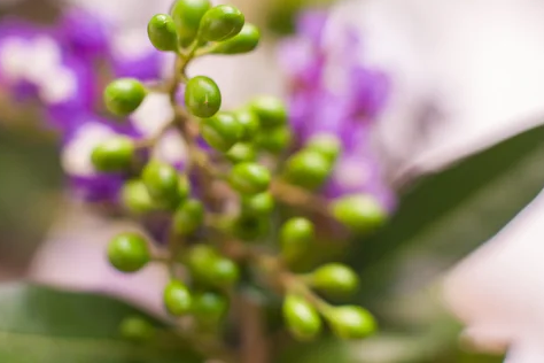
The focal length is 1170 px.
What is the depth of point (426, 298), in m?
0.183
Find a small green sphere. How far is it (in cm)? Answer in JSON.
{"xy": [188, 15], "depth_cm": 13.1}
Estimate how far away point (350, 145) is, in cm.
16.8
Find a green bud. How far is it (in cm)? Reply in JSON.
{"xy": [359, 213], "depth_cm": 15.4}
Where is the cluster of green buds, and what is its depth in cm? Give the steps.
Position in the image: (233, 193)
Edges: (154, 17), (298, 338)
Size in pixels = √((298 − 154)² + (338 − 17)²) = 352 px
True size ≈ 4.4 cm
Distance from the camera = focal length × true size ÷ size in pixels = 1170 × 4.4 ÷ 352 = 14.6 cm
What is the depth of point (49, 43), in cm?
17.2
